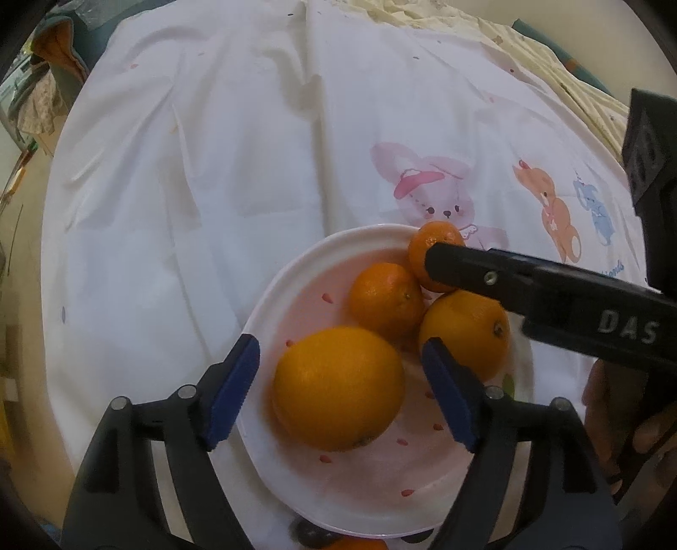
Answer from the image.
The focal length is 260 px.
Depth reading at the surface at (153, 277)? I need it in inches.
Around 5.0 inches
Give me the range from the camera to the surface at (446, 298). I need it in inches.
Around 5.5 inches
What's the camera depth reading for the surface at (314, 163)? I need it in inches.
Around 7.1 inches
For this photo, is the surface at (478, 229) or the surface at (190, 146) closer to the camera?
The surface at (190, 146)
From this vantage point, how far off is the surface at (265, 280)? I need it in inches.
Around 5.8 inches
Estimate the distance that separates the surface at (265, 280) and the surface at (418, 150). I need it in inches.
Around 7.0 inches
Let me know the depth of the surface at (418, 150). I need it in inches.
Around 8.5 inches
